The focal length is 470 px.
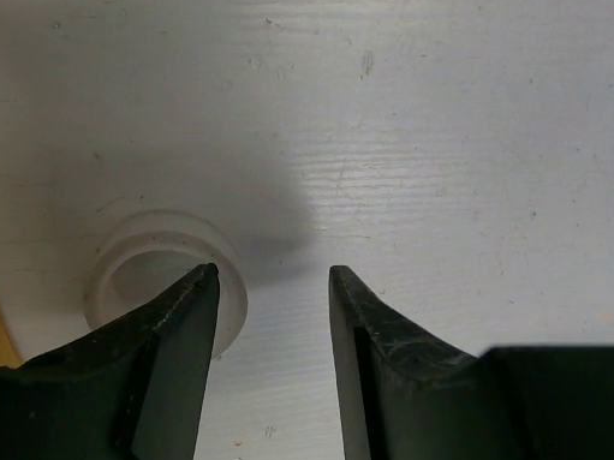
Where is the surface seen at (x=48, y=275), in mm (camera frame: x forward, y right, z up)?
(154, -87, -15)

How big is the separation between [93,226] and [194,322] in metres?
0.062

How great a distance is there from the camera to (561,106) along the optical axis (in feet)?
0.548

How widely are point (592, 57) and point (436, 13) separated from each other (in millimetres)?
60

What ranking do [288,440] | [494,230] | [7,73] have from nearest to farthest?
1. [7,73]
2. [494,230]
3. [288,440]

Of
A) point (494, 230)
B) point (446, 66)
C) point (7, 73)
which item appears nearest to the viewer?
point (7, 73)

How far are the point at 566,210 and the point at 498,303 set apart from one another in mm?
45

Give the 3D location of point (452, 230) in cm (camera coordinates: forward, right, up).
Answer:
(17.9, 5.4, 0.0)

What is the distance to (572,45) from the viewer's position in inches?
6.26

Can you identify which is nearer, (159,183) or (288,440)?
(159,183)

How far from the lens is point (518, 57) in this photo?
0.514 ft

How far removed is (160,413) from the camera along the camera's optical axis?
0.268 feet

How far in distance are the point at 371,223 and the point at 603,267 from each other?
107 mm

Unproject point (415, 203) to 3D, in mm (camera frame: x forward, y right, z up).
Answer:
(171, 39, 10)

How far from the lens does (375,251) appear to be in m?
0.176

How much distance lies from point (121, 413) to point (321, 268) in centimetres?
11.4

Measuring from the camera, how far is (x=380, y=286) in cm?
18.2

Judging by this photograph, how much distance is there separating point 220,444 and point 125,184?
0.390 ft

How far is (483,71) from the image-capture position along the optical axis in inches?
6.16

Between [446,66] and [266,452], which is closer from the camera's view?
[446,66]

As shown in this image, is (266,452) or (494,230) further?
(266,452)

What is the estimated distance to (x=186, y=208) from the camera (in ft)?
0.507

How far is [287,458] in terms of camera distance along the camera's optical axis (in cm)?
20.9
